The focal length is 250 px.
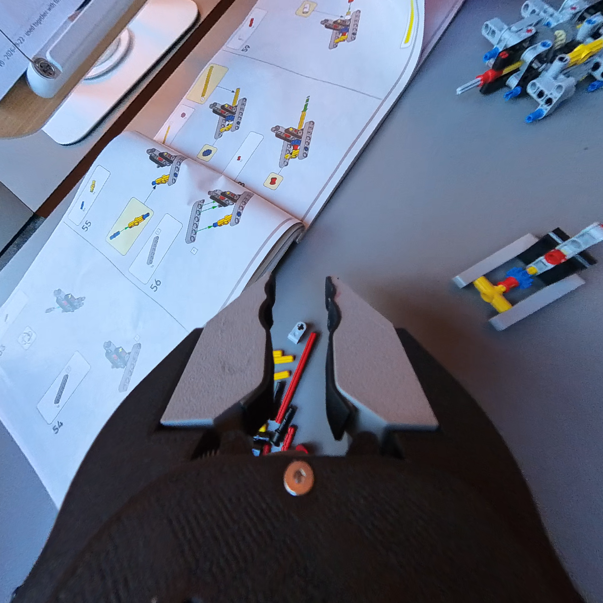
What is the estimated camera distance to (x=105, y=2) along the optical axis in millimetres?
196

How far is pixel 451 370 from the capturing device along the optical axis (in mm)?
156

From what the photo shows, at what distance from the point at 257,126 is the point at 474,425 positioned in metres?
0.263

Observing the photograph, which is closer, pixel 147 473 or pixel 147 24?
pixel 147 473

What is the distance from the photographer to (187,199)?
0.199 metres

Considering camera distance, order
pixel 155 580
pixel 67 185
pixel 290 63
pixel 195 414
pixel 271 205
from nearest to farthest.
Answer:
pixel 155 580, pixel 195 414, pixel 271 205, pixel 290 63, pixel 67 185

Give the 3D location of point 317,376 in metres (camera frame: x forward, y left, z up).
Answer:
(0.171, -0.010, -0.050)

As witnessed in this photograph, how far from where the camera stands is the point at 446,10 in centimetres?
21.9

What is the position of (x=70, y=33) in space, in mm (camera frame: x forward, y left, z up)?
(188, 172, 200)

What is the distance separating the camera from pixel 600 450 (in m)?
0.133

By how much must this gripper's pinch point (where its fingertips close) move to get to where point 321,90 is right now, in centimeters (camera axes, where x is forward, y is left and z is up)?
(7.1, -1.8, 17.1)

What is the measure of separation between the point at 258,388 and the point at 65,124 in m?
0.401

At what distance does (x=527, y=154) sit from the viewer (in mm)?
178

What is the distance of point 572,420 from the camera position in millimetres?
138

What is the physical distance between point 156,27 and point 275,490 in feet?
1.524

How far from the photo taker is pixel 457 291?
0.546 ft

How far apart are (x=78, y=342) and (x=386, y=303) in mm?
243

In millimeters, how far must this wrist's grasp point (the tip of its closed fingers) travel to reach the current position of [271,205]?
72

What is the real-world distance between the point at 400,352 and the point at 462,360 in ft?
0.328

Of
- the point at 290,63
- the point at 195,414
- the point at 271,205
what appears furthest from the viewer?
the point at 290,63

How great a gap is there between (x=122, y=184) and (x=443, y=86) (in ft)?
0.919

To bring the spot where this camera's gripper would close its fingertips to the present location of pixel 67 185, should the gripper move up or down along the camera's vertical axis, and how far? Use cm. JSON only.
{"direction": "up", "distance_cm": 10.9}

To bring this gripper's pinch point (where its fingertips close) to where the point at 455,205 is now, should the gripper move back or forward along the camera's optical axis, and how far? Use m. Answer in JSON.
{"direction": "forward", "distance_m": 0.028}

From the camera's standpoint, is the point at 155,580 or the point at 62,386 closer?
the point at 155,580

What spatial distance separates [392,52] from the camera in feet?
0.717

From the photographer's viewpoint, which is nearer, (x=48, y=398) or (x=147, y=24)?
(x=48, y=398)

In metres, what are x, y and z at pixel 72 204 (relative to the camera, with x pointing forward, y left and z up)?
(0.230, 0.208, 0.088)
